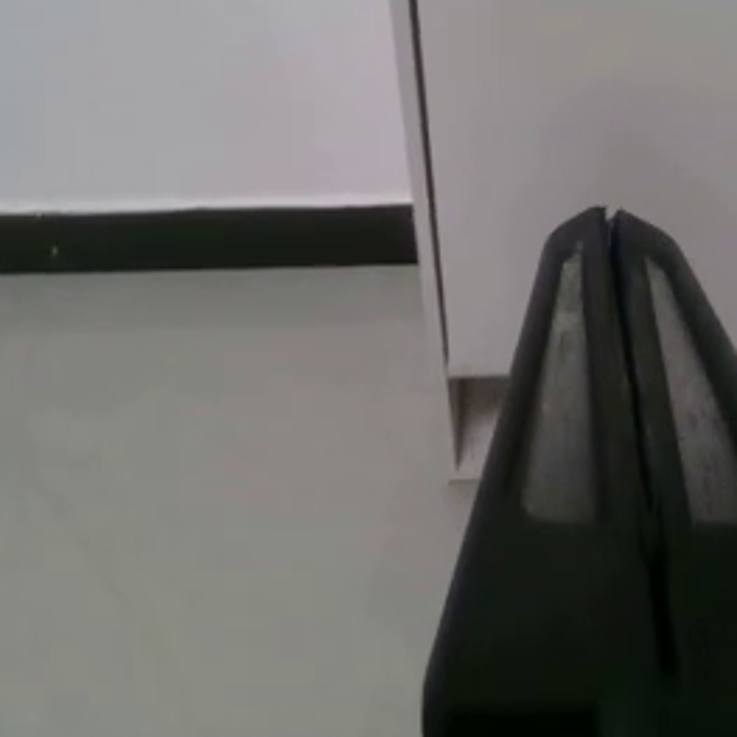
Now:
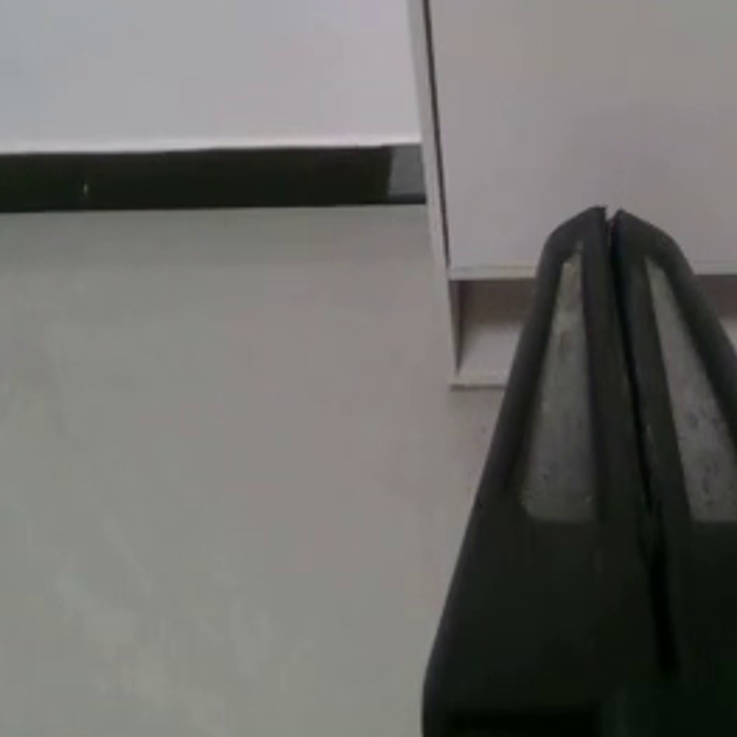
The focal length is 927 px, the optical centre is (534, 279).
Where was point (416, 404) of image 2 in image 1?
[411, 502]
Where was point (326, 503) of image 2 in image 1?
[311, 621]
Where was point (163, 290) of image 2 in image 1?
[137, 366]
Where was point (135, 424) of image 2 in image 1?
[103, 525]
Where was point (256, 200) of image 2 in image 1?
[239, 262]
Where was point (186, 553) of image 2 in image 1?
[155, 682]
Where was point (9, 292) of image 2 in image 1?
out of view
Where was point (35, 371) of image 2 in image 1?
out of view
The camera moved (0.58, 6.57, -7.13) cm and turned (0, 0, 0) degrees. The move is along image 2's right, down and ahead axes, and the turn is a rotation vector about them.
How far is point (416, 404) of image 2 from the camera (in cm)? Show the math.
Match in image 1: (411, 502)
Lens distortion: small
With the camera's turn undone = (411, 502) rotated by (0, 0, 0) degrees = (411, 502)
Shift in y = 502 - 404 = 98 px
Pixels from centre = 502 - 279 = 223 px
Depth = (focal length * move down - pixels from centre * move ahead) / shift = (927 * 6.57 - 223 * (-7.13)) / 98 = (6090.39 - (-1589.99)) / 98 = 7680.38 / 98 = 78.4 cm
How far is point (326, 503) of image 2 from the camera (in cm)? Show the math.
Match in image 1: (311, 621)
Lens distortion: small
With the camera's turn undone = (311, 621) rotated by (0, 0, 0) degrees = (311, 621)
Shift in y = 621 - 503 = 118 px
Pixels from centre = 621 - 279 = 342 px
Depth = (focal length * move down - pixels from centre * move ahead) / shift = (927 * 6.57 - 342 * (-7.13)) / 118 = (6090.39 - (-2438.46)) / 118 = 8528.85 / 118 = 72.3 cm
